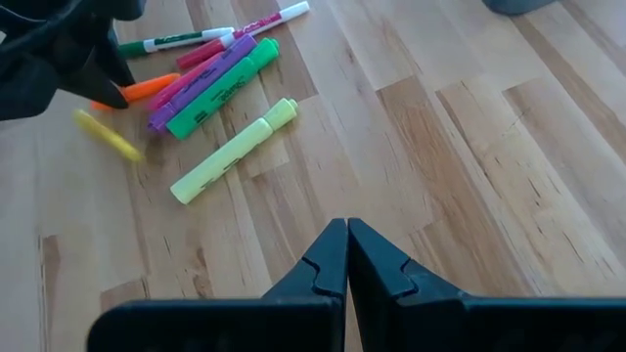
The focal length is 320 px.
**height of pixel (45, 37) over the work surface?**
It's 95 mm up.

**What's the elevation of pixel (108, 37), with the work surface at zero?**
It's 49 mm up.

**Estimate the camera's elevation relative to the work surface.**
It's 237 mm up.

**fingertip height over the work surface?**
The tips are 127 mm up.

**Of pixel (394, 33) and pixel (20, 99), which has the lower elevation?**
Pixel (394, 33) is lower.

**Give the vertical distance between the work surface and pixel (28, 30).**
It's 99 mm up.

